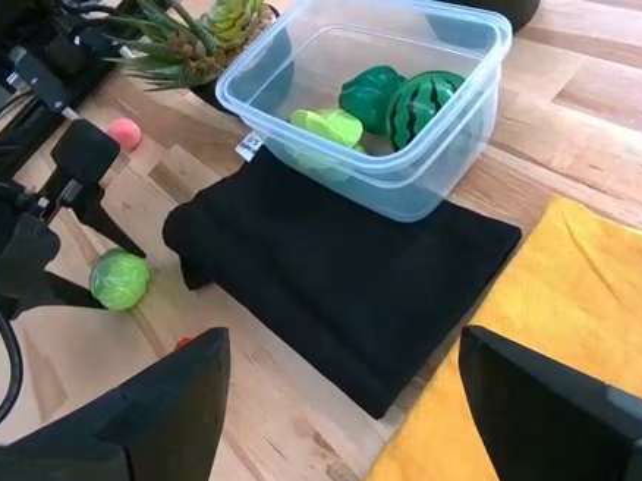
<question>Where is the dark-striped green melon at [418, 101] vertically relative to where my hand is pointing, in the wrist camera image?</question>
<answer>Up: 0.047 m.</answer>
<question>Need the left-right offset of the black cloth at [359, 283] wrt the fingertips.</question>
<answer>Right: 0.024 m.</answer>
<question>Please say distance from gripper finger tip until the yellow cloth at [620, 299].</question>
<answer>~0.205 m.</answer>
<question>Where's the dark-striped green melon at [418, 101] relative to the claw, left or right?</question>
<answer>Right.</answer>
